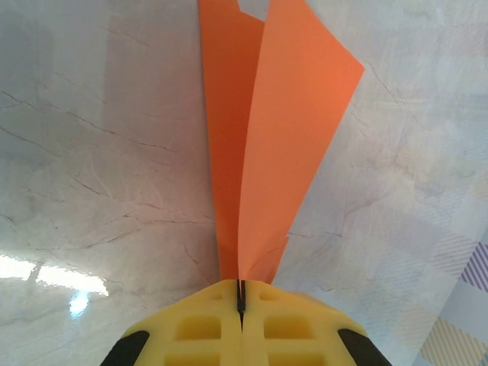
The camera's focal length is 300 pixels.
I can touch the paper near (282, 81) with my fingertips by moving 2.2 centimeters to the right, 5.2 centimeters up and 9.4 centimeters forward.
